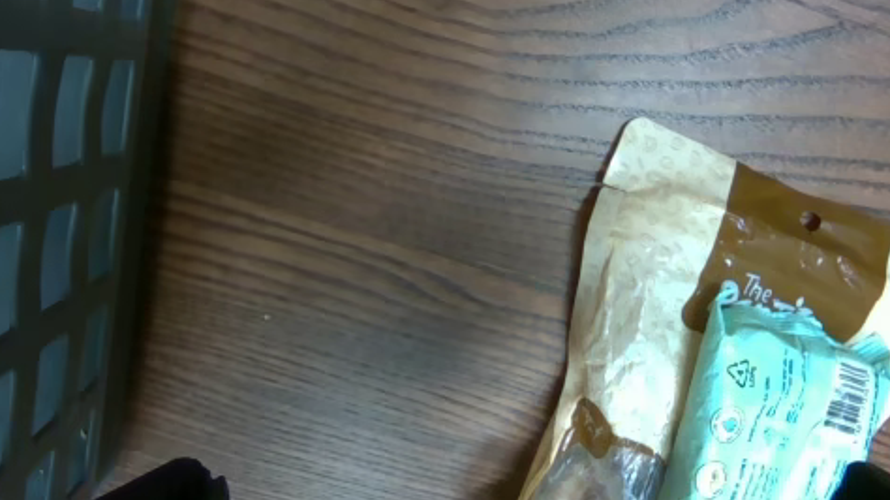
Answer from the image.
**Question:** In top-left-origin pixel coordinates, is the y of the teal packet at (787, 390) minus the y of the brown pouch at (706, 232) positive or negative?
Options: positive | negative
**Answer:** positive

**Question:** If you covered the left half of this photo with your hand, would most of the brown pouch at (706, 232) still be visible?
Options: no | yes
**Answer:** yes

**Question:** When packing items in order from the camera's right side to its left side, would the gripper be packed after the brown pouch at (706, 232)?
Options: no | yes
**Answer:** yes

